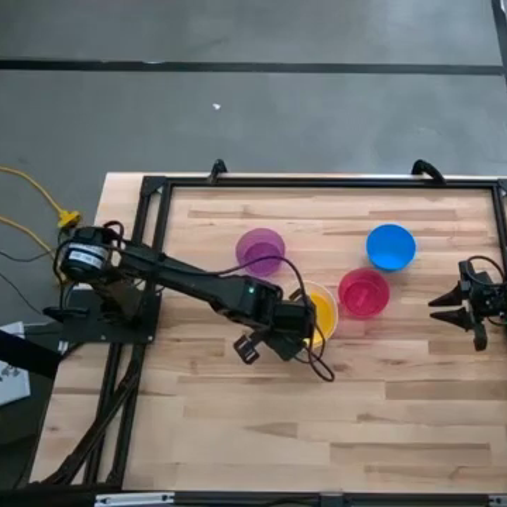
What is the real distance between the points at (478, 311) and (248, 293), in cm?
45.5
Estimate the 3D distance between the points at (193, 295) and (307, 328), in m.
0.203
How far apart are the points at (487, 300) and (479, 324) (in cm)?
5.3
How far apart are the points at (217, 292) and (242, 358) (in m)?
0.220
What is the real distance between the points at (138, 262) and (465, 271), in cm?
62.6
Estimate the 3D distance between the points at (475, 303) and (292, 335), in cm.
37.3
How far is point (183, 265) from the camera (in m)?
0.701
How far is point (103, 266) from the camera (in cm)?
69.4
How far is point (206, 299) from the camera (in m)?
0.730
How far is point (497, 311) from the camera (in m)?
0.881
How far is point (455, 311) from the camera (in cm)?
89.4
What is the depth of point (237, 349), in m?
0.897
